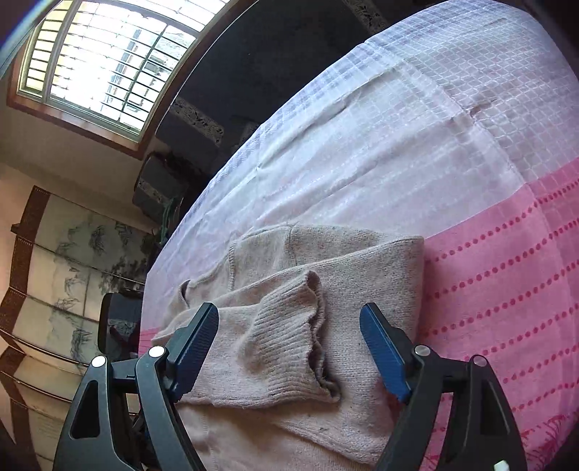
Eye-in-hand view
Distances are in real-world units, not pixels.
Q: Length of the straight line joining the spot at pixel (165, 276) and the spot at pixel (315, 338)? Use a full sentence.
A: The segment joining the spot at pixel (165, 276) and the spot at pixel (315, 338) has a length of 51.2 cm.
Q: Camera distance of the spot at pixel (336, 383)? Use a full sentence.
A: From the lens, the spot at pixel (336, 383) is about 10.7 cm away.
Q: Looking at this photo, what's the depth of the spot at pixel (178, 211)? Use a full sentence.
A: The distance between the lens and the spot at pixel (178, 211) is 109.5 cm.
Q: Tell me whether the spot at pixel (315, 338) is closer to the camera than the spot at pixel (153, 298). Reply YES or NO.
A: YES.
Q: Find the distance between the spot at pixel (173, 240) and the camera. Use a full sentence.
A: The camera sees the spot at pixel (173, 240) at a depth of 54.4 cm.
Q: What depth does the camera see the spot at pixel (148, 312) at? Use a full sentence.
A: The spot at pixel (148, 312) sits 59.4 cm from the camera.
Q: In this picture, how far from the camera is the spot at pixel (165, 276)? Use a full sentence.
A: The distance from the camera to the spot at pixel (165, 276) is 51.0 cm.
